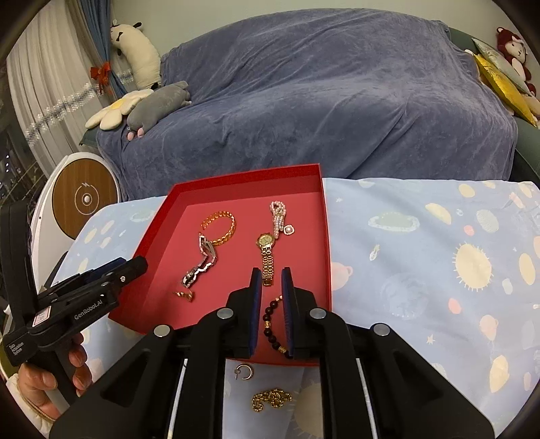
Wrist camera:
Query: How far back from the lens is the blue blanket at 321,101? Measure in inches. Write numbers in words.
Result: Twenty-five inches
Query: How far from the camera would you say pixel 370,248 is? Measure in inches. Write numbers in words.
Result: Eight inches
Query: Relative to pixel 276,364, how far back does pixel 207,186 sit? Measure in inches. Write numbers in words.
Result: Six inches
